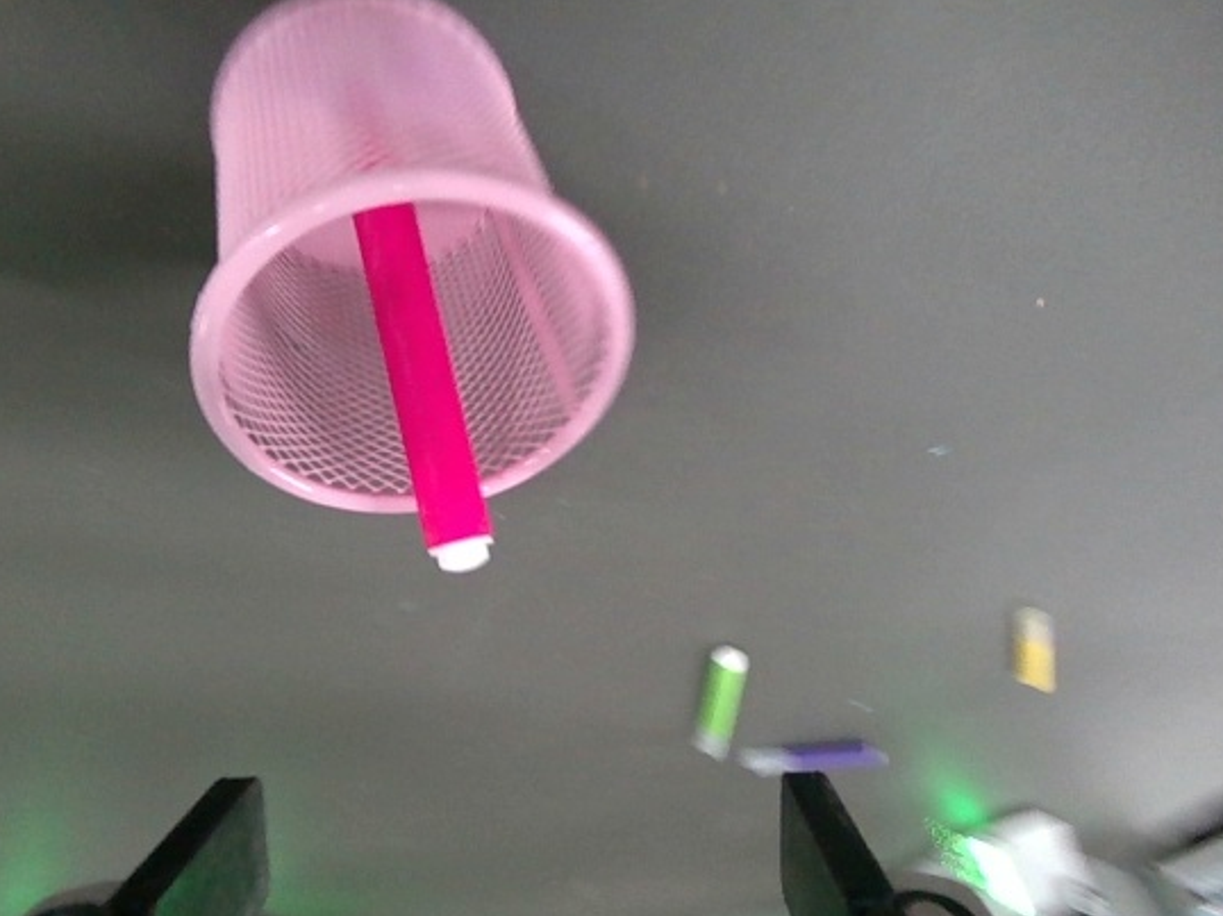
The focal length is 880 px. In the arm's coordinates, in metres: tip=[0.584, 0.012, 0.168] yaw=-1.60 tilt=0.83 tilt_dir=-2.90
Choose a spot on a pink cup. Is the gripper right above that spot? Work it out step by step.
Pink cup: at (510, 260)
Where the gripper would land: (457, 562)
Offset right in the picture ≈ 0.033 m
Offset up in the picture ≈ 0.024 m
Picture right, in the arm's axes = (cos(yaw), sin(yaw)) = (cos(-1.60), sin(-1.60)) = (-0.029, -1.000)
Picture up, in the arm's axes = (-sin(yaw), cos(yaw)) = (1.000, -0.029)
Move = offset right × picture right + offset up × picture up = 0.033 × (-0.029, -1.000) + 0.024 × (1.000, -0.029) = (0.023, -0.034) m
Target = tip + move = (0.584, 0.012) + (0.023, -0.034) = (0.607, -0.022) m
Length of the move = √(0.023² + (-0.034)²) = 0.041 m
Lined up (within 0.02 m)? 0.041 ≥ 0.02, so no
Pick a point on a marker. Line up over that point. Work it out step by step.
Marker: at (417, 376)
Where the gripper would land: (457, 562)
Offset right in the picture ≈ 0.001 m
Offset up in the picture ≈ 0.035 m
Picture right, in the arm's axes = (cos(yaw), sin(yaw)) = (cos(-1.60), sin(-1.60)) = (-0.029, -1.000)
Picture up, in the arm's axes = (-sin(yaw), cos(yaw)) = (1.000, -0.029)
Move = offset right × picture right + offset up × picture up = 0.001 × (-0.029, -1.000) + 0.035 × (1.000, -0.029) = (0.035, -0.002) m
Target = tip + move = (0.584, 0.012) + (0.035, -0.002) = (0.619, 0.010) m
Length of the move = √(0.035² + (-0.002)²) = 0.035 m
Already lined up (within 0.02 m)? 0.035 ≥ 0.02, so no
